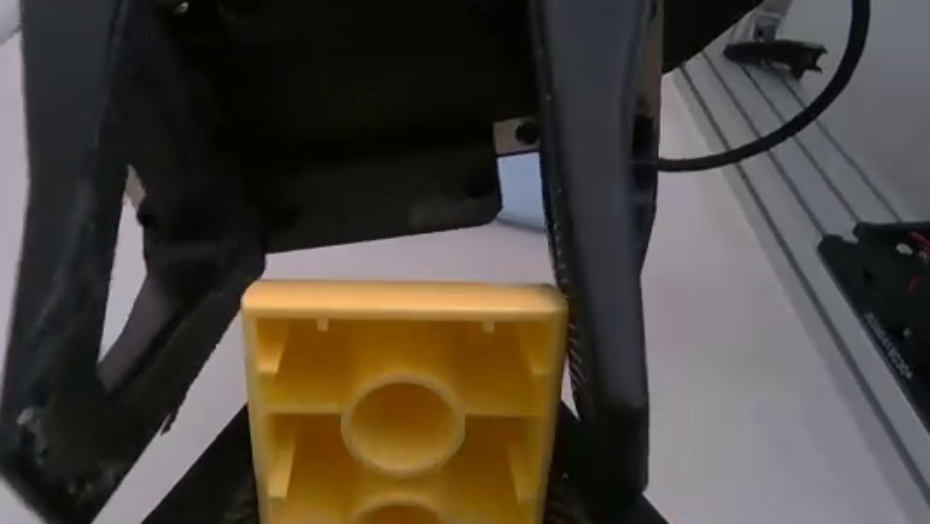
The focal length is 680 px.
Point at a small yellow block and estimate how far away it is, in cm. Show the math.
Position in the image: (403, 398)
Opposite edges: (253, 437), (552, 437)
Apparent span = 552 - 253 = 299 px
True span ≈ 3.2 cm
Depth = focal length * true span / apparent span = 680 * 3.2 / 299 = 7.3 cm
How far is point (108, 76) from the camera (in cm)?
9.2
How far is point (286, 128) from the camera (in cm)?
13.0
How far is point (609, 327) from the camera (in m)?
0.07
